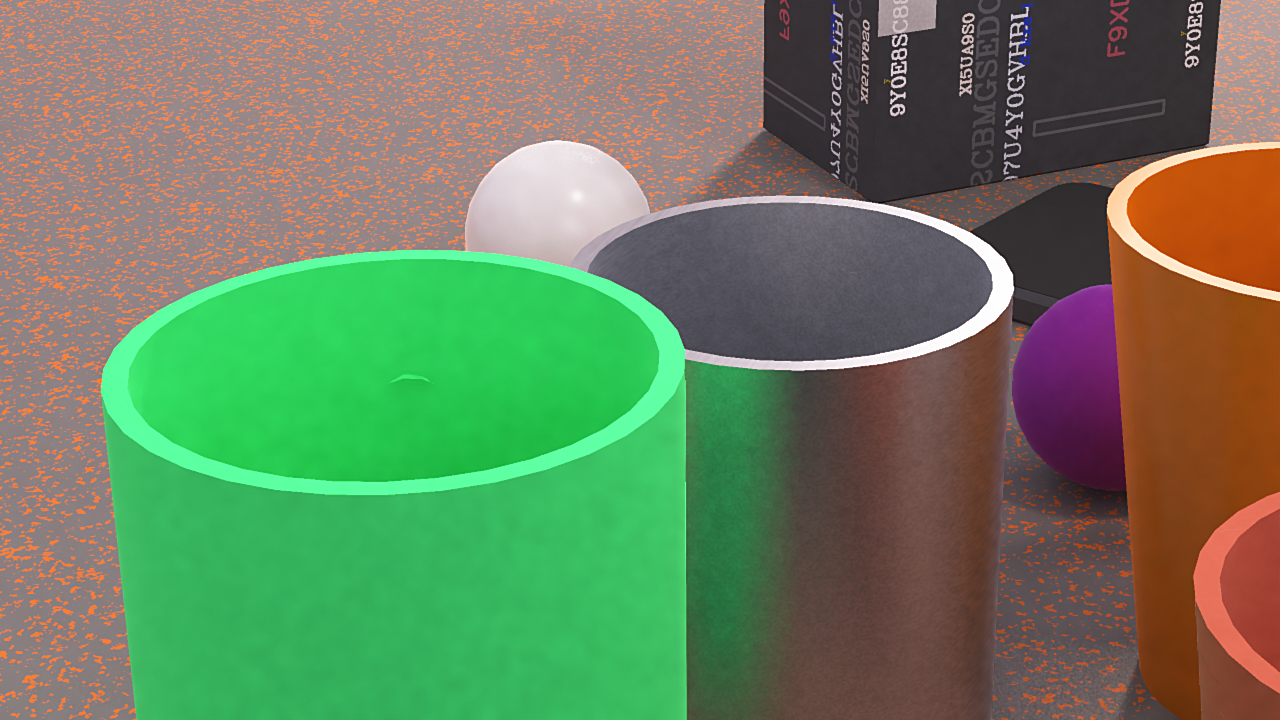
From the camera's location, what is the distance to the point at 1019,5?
2.076 ft

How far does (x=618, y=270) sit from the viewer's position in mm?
413

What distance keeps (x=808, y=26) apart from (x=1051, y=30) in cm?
6.0

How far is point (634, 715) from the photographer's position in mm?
304

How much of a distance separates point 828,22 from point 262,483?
1.265 ft

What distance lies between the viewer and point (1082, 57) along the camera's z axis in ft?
2.12

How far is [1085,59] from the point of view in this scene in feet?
2.12

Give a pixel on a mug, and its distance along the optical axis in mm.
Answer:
[832,455], 371 mm

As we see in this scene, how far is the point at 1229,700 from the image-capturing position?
0.962 feet

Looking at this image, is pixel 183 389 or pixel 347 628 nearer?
pixel 347 628

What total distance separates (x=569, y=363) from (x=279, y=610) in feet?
0.21

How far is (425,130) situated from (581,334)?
369mm

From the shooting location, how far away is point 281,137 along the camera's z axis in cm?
68.7

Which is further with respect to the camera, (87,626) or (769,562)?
(87,626)

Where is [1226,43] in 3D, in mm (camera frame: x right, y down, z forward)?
(168, -91, 750)

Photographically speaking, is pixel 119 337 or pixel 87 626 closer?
pixel 87 626

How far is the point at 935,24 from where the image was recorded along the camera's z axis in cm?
62.5

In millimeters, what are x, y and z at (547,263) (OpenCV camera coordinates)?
(-12, -12, 333)
